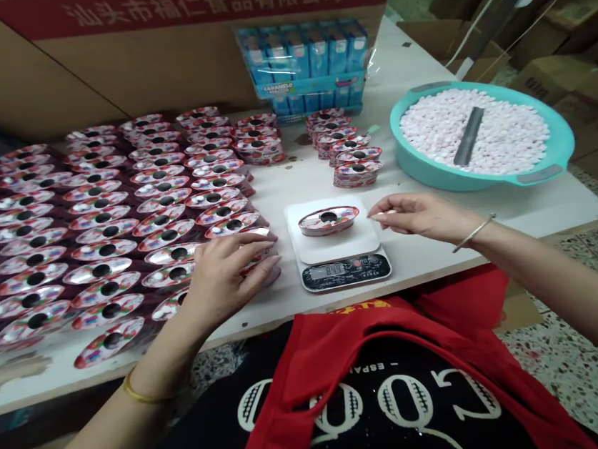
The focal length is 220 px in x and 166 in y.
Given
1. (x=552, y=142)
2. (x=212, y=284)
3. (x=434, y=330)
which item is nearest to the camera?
(x=434, y=330)

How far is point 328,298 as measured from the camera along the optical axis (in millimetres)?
362

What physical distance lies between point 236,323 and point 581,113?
196.1cm

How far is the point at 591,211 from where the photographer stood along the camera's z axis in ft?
1.203

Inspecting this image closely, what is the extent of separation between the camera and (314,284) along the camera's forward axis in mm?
359

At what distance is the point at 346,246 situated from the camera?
1.184ft

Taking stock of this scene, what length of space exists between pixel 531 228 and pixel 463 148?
23.3 centimetres

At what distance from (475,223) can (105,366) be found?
0.545 metres

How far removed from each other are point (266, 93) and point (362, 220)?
0.365 m

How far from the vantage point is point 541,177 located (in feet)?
0.955

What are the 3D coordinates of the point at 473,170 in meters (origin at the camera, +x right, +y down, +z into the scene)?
(0.293, -0.118, 0.333)

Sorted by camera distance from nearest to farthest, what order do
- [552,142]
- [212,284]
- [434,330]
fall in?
[434,330] → [212,284] → [552,142]

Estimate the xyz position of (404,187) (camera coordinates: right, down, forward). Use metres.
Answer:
(0.213, -0.097, 0.421)

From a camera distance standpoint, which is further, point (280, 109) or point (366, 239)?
point (280, 109)

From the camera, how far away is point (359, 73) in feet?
1.288

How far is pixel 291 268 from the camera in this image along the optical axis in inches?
15.46

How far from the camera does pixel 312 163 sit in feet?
1.542

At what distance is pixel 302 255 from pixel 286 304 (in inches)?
4.16

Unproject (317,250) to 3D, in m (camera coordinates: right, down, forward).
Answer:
(0.032, 0.055, 0.363)

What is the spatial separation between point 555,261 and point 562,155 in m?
0.332

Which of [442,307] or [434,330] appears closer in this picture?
[434,330]

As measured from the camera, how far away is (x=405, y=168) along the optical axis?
1.396 ft

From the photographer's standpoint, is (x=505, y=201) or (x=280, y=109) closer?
(x=505, y=201)
